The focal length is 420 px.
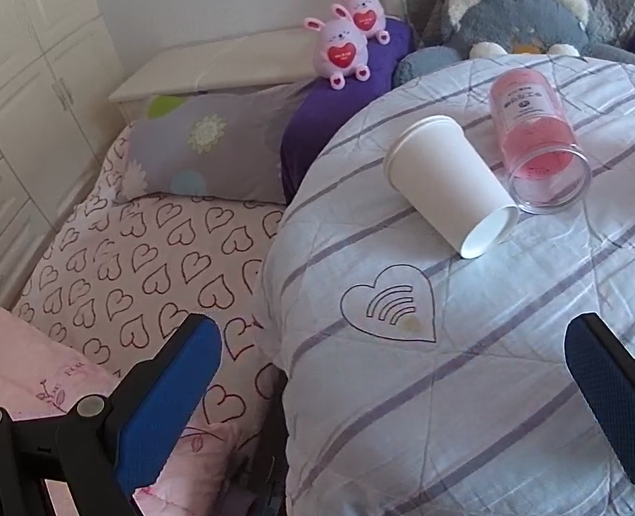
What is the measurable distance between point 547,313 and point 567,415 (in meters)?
0.073

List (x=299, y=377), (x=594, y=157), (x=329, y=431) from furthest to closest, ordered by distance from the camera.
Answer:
(x=594, y=157), (x=299, y=377), (x=329, y=431)

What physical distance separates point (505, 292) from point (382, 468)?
0.141m

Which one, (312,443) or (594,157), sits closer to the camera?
(312,443)

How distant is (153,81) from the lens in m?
1.372

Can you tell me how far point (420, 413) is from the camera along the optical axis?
0.229 meters

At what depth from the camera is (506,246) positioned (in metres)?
0.283

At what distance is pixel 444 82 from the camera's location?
0.446 metres

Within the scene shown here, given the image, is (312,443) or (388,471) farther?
(312,443)

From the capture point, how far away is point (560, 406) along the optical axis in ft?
0.664

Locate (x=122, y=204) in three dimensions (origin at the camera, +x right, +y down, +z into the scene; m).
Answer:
(-0.618, -0.146, 1.202)

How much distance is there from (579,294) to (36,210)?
1.866 metres

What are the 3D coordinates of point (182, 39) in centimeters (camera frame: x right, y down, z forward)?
(-61.8, -89.7, 154.4)

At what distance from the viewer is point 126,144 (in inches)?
51.72

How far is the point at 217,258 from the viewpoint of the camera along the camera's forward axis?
0.963 m

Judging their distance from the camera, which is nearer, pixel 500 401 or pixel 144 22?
pixel 500 401

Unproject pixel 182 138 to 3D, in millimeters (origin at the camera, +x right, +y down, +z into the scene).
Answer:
(-389, -322, 1101)

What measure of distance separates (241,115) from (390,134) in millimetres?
744

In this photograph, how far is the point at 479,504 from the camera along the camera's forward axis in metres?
0.189

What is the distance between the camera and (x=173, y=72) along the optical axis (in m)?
1.383

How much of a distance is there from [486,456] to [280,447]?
23.81 inches

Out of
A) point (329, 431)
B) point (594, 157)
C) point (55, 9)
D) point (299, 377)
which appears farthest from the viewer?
point (55, 9)

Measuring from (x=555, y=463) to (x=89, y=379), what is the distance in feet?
2.229
